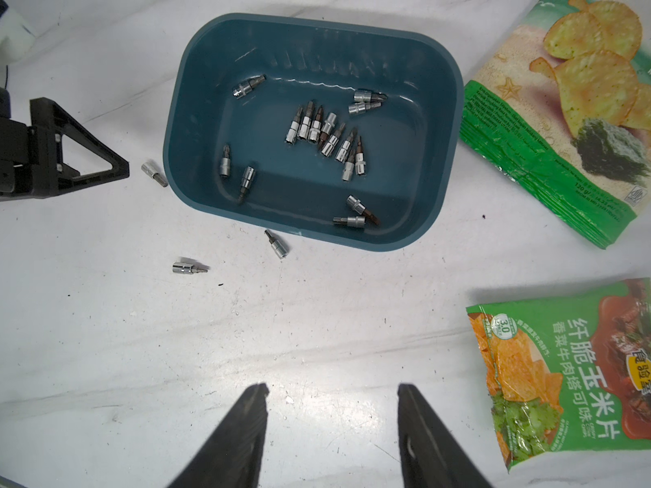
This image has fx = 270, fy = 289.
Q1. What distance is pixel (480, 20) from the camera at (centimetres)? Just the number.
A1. 26.9

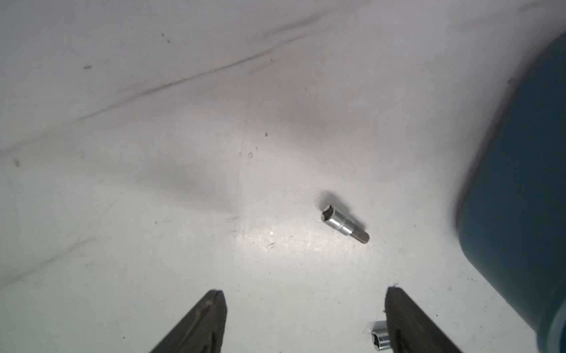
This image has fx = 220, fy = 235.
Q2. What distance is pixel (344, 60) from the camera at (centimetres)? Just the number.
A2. 9.9

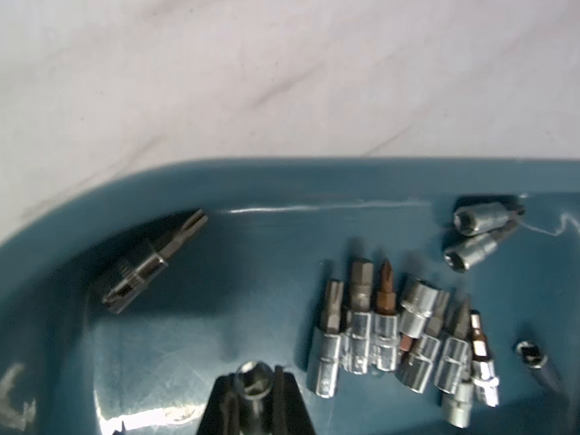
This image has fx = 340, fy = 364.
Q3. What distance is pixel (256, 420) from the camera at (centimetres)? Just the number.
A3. 8.9

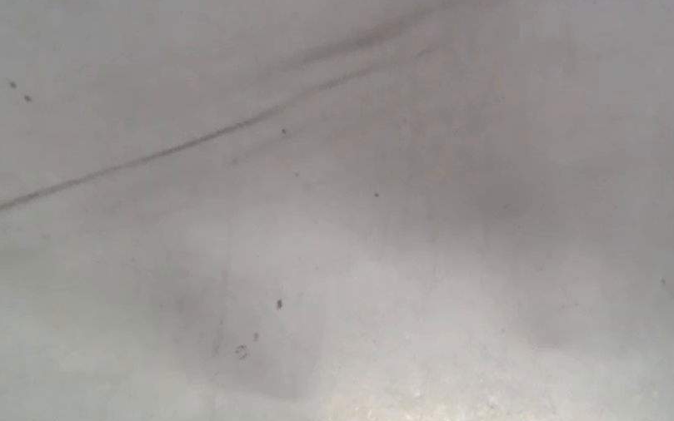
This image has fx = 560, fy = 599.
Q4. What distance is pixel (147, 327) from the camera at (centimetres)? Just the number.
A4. 11.2

